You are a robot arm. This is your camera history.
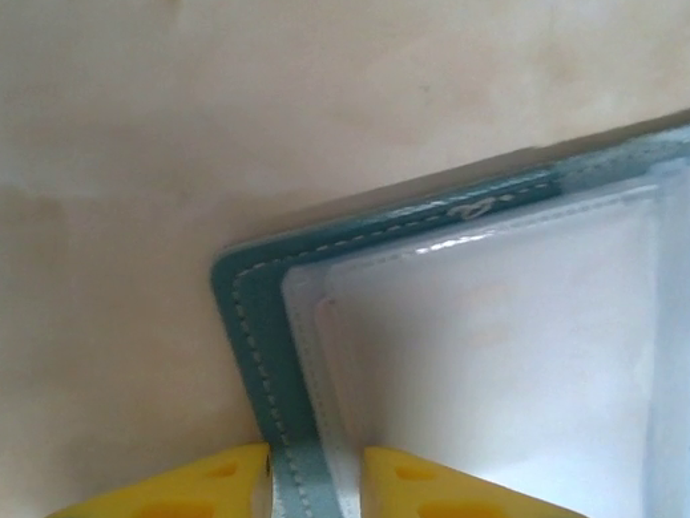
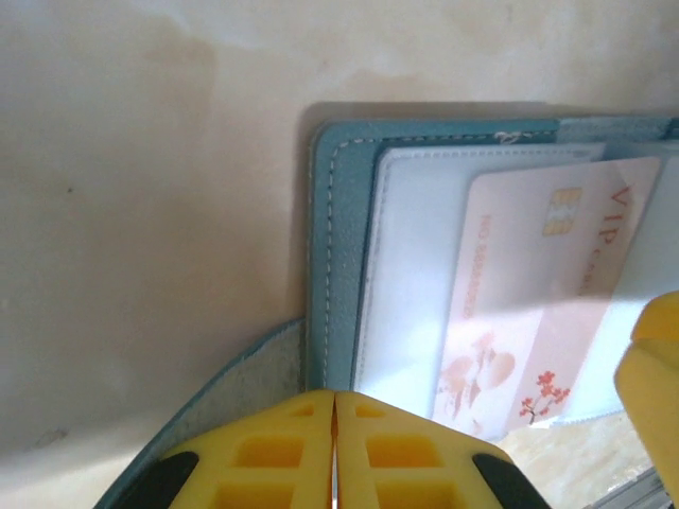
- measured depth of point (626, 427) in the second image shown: 20.6 cm
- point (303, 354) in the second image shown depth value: 9.2 cm
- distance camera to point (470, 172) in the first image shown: 8.7 cm
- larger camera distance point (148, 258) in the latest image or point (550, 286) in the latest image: point (550, 286) in the latest image
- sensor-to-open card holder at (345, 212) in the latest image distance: 7.9 cm
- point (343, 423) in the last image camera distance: 7.3 cm
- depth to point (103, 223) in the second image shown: 6.6 cm
